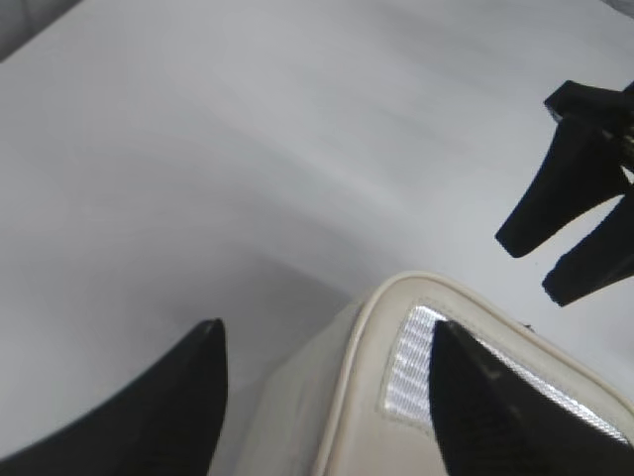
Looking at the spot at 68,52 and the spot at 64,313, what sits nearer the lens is the spot at 64,313.
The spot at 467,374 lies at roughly 0.094 m from the camera.
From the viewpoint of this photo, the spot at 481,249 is 0.384 m away.
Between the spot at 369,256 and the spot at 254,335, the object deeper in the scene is the spot at 369,256.
